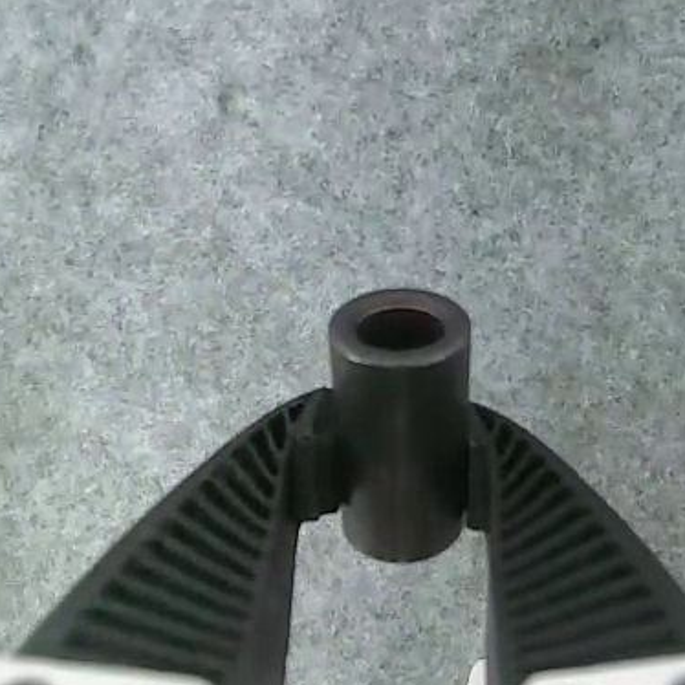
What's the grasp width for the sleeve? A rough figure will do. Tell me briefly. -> Just about 2cm.
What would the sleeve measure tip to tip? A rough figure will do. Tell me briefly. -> 4cm.
